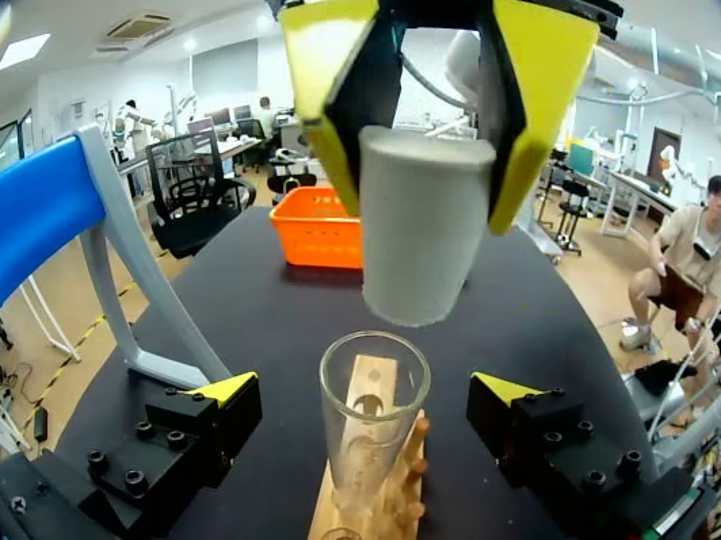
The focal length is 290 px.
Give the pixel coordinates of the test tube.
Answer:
(374, 428)

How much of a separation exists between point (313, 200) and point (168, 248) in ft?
3.381

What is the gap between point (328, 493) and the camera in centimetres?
17.2

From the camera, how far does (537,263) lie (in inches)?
19.18

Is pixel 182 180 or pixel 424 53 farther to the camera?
pixel 424 53

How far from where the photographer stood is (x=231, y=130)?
4.201m

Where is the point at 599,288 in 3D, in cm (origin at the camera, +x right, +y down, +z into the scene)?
(188.8, 14.5, 169.0)

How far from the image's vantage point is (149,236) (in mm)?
2292

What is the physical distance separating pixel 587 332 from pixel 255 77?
5.884m

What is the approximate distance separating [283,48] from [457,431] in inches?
226.54

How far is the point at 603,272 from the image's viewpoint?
188.8 cm

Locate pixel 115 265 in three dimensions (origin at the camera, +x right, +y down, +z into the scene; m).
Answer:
(-2.153, -0.042, 1.854)

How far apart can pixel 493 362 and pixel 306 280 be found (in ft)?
0.926

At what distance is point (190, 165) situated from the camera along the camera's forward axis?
56.75 inches

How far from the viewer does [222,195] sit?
152.0cm

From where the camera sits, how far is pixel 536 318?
0.356 metres

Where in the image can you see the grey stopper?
[420, 221]

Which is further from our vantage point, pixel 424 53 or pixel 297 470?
pixel 424 53

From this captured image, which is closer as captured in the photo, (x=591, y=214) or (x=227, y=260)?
(x=227, y=260)
